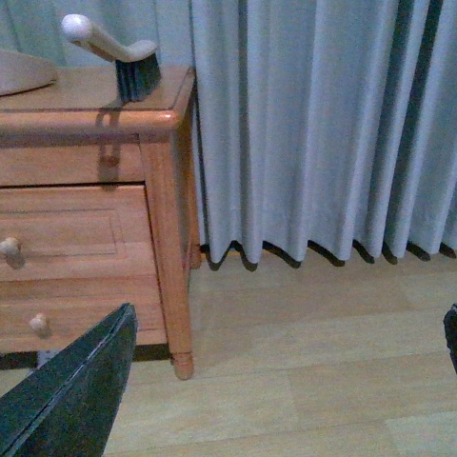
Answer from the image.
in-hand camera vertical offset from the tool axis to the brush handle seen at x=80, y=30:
57 mm up
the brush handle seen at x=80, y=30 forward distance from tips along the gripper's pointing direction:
346 mm
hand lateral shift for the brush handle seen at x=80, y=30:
184 mm to the left
